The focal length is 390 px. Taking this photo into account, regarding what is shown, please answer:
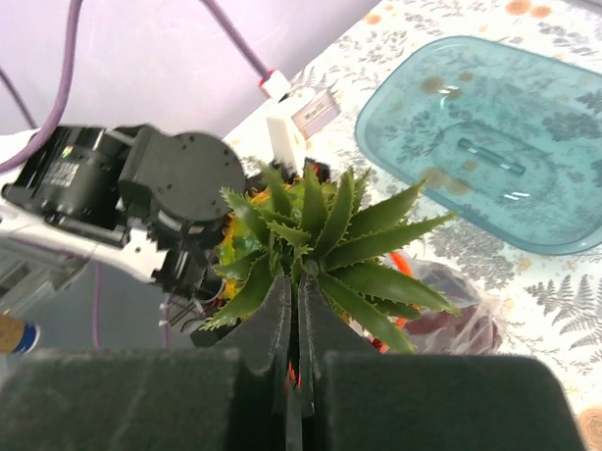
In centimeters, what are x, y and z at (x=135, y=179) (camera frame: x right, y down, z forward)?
(-9.2, -2.5, 21.5)

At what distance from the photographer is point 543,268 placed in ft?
1.594

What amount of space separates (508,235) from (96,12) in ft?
2.179

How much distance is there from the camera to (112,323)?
2.322 ft

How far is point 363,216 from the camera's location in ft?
0.506

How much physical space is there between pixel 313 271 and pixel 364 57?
699 mm

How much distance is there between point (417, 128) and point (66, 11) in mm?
557

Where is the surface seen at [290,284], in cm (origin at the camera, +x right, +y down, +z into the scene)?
(-0.3, 2.0, 13.0)

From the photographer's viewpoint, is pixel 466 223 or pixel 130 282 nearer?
pixel 466 223

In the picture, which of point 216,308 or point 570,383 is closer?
point 570,383

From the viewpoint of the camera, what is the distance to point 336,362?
0.114 feet

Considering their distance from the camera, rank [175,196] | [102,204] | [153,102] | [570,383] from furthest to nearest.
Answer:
[153,102] → [570,383] → [102,204] → [175,196]

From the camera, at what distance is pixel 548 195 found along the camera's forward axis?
519mm

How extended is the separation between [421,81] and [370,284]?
0.617 metres

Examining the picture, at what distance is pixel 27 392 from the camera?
3.2 cm

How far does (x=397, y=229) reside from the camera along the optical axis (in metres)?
0.150

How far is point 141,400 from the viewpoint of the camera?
1.23 inches

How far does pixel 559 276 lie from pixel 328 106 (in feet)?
1.244

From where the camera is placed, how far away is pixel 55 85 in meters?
0.612

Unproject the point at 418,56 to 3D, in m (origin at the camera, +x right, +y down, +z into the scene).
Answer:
(0.181, -0.261, 0.597)

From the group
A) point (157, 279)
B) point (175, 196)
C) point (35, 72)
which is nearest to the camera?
point (175, 196)

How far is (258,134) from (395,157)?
0.282m

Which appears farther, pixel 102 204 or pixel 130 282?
pixel 130 282
